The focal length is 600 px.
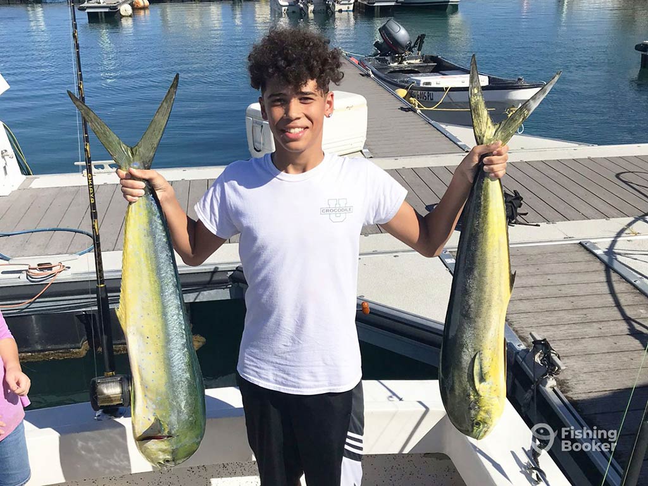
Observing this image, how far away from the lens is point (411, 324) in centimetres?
390

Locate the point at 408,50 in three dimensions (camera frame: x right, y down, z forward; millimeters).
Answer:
(2230, -5087, 15750)

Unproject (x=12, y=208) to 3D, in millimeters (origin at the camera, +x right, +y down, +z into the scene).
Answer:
(-2841, -315, 5449)

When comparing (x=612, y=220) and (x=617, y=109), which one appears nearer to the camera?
(x=612, y=220)

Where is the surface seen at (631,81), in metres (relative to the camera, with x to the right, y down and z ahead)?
(10.97, -5.75, 21.30)

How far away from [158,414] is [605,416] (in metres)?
2.43

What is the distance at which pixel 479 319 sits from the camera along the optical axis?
180 centimetres

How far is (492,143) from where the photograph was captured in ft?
5.65

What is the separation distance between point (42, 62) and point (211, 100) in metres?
10.0

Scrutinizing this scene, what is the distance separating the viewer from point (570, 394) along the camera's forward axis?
3.27 meters

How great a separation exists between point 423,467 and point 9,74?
24148mm

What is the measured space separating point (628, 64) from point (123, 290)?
86.6ft

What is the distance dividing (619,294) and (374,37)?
99.5 feet

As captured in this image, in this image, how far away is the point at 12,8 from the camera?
146 feet

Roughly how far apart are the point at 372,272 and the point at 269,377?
8.95 feet

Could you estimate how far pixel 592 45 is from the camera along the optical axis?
92.4 ft

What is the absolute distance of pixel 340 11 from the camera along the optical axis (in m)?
42.0

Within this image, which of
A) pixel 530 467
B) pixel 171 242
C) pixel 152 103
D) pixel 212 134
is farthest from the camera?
pixel 152 103

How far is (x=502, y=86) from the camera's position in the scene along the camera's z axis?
12.0m

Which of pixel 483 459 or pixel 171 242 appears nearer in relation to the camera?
pixel 171 242

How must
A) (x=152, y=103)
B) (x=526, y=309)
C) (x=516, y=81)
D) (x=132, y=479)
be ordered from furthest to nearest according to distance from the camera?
1. (x=152, y=103)
2. (x=516, y=81)
3. (x=526, y=309)
4. (x=132, y=479)

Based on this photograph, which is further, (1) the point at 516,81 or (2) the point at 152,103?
(2) the point at 152,103

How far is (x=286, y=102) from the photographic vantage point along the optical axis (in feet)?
5.41
